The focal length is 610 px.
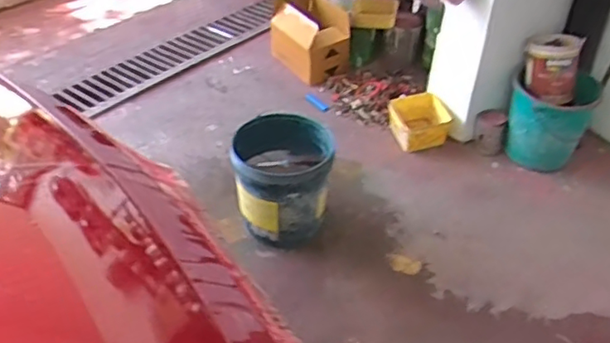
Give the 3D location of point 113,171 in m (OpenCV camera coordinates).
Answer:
(-0.307, 0.001, 0.968)

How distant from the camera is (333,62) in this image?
113.07 inches

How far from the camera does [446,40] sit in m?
2.336

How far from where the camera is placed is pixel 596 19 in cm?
259.4

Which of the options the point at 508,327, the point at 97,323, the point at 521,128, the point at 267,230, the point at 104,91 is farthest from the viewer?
the point at 104,91

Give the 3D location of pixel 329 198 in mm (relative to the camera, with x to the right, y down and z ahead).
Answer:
(82, 91, 2034)

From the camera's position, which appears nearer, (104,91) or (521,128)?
(521,128)

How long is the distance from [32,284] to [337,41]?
2.383 meters

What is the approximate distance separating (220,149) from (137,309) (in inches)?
56.38

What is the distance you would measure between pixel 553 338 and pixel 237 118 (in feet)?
5.188

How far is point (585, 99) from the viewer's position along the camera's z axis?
266.8cm

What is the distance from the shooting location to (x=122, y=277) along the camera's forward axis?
3.599 ft

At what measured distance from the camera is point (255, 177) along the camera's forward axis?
1.795 meters

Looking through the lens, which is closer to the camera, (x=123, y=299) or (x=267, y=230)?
(x=123, y=299)

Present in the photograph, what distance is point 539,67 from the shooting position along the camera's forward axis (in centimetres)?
232.3

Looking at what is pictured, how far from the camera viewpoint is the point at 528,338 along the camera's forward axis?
1667mm

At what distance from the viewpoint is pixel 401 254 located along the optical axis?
6.319 ft

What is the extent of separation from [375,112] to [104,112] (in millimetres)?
1181

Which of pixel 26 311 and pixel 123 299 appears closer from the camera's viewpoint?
pixel 26 311

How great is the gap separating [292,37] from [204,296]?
2.291 meters

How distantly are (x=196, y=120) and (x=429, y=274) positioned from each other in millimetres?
1261

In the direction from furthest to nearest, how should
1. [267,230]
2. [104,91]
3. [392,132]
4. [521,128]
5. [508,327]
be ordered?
[104,91] > [392,132] > [521,128] > [267,230] > [508,327]

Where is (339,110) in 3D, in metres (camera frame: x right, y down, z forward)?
(0.152, -0.270, 2.677)
